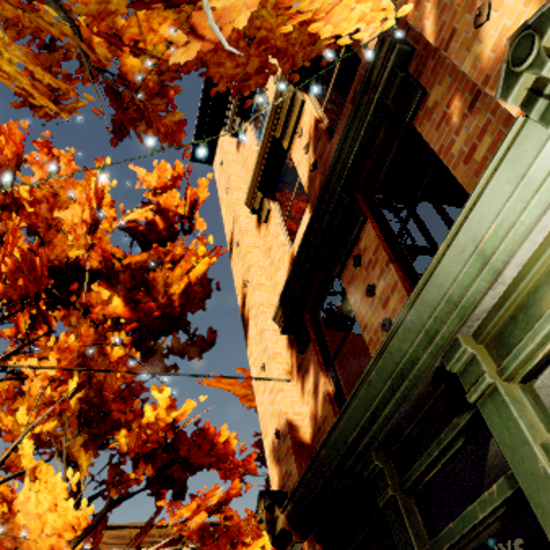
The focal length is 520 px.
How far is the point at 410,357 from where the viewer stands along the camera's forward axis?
399cm

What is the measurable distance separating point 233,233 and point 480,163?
669cm

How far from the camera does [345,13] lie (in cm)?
225

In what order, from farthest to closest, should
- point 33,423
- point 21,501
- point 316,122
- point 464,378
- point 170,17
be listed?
point 316,122
point 33,423
point 21,501
point 170,17
point 464,378

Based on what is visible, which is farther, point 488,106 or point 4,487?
point 4,487

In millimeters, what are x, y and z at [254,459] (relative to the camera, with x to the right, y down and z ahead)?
(-431, 3845, 10373)

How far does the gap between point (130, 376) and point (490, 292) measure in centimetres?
421

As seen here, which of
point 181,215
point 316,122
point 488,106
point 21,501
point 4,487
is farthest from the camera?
point 4,487

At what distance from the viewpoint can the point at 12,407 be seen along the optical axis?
6.38 meters

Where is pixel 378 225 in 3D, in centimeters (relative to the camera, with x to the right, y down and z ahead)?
(105, -47, 542)

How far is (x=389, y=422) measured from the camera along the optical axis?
431 cm

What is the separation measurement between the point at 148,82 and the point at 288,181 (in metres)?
4.11

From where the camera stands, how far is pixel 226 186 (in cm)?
1125

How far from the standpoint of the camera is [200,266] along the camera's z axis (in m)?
8.63

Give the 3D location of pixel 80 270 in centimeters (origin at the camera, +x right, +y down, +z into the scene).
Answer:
(-323, -3, 861)

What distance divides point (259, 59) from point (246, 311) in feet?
14.9

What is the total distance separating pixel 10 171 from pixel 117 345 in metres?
2.62

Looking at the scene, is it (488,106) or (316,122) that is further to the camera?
(316,122)

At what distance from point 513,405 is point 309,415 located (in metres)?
3.38

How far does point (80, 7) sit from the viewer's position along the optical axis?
370 centimetres

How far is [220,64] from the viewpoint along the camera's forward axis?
4.80 meters

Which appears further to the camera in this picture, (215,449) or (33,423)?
(215,449)

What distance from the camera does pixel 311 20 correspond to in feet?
7.52
